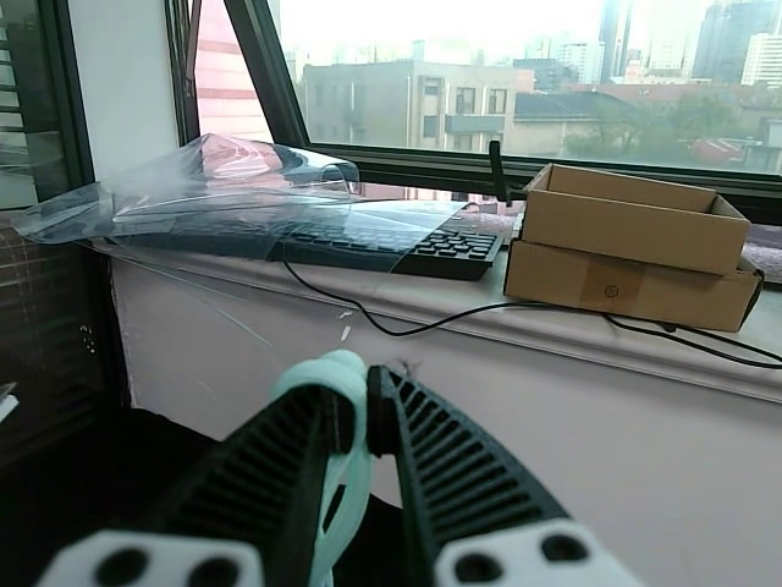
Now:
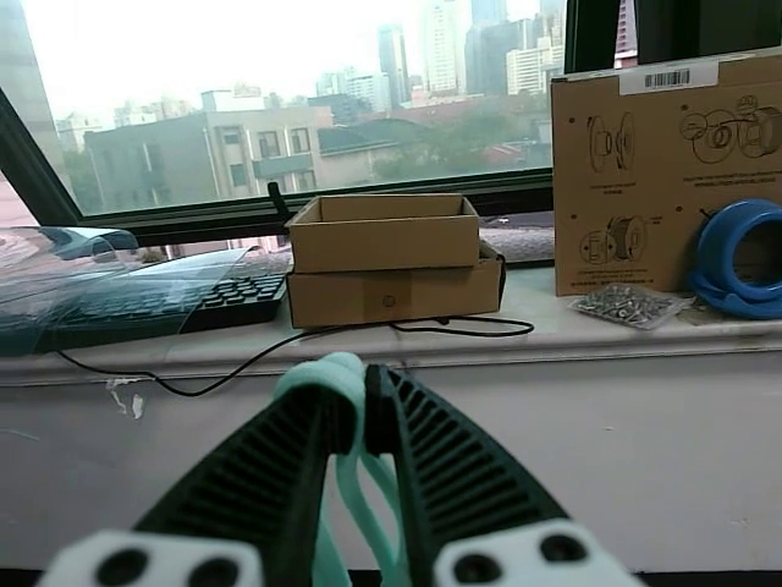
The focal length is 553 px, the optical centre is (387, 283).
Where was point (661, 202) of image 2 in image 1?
out of view
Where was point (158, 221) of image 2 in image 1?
[377, 159]
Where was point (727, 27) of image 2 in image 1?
out of view
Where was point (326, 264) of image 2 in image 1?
[555, 238]
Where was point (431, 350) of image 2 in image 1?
[651, 356]
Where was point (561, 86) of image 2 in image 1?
out of view
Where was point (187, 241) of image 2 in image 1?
[400, 183]
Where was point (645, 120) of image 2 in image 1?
out of view
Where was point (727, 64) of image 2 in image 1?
out of view
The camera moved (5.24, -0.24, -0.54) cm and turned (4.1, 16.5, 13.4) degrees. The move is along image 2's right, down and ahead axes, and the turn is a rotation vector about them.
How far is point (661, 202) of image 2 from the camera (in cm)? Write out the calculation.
In image 1: out of view, so can't triangulate
Estimated depth ≈ 53.1 cm
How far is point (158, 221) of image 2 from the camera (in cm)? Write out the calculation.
In image 1: (377, 159)
Lens distortion: small
Corrected for the turn = (377, 159) rotated by (-4.1, -16.5, -13.4) degrees = (189, 219)
Parallax in x = 189 − 158 = 31 px
Pixels from centre = 189 − 387 = -198 px
Depth = (focal length × move right − pixels from centre × move ahead) / parallax = (553 × 5.24 − (-198) × (-0.54)) / 31 = (2897.72 − 106.92) / 31 = 2790.8 / 31 = 90.0 cm
